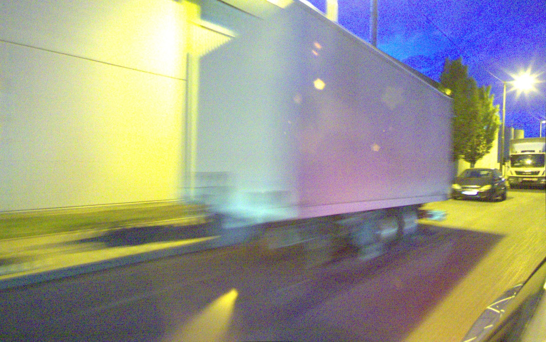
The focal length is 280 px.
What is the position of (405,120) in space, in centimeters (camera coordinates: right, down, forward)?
(258, -85, 535)

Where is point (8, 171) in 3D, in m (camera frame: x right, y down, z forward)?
(-6.02, 0.09, 6.53)

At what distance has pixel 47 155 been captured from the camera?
7.00 meters

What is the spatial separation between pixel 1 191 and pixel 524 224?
42.3ft

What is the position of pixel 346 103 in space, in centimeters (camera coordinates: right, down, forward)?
(110, -88, 403)

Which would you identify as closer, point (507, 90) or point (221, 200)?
point (221, 200)

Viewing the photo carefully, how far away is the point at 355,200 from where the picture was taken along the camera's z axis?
4.14 m

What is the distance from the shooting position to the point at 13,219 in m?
6.10

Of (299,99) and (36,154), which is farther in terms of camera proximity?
(36,154)

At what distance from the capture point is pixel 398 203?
16.8ft

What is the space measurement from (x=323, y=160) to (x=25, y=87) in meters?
7.36

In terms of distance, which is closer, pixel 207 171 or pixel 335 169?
pixel 335 169

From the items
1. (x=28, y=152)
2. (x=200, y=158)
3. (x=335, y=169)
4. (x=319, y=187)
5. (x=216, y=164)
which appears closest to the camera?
(x=319, y=187)

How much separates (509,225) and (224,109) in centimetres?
800

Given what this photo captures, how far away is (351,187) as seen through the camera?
4105 mm

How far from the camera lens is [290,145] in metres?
3.27

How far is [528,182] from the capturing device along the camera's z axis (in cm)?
2110

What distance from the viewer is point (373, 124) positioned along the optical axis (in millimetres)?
4568

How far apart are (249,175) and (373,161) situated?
2.16m

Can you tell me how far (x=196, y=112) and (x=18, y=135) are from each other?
5.02 m

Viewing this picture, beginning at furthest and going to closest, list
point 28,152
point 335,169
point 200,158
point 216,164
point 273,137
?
point 28,152 > point 200,158 > point 216,164 > point 335,169 > point 273,137

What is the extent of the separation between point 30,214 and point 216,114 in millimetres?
5456

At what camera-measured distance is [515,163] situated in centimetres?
2175
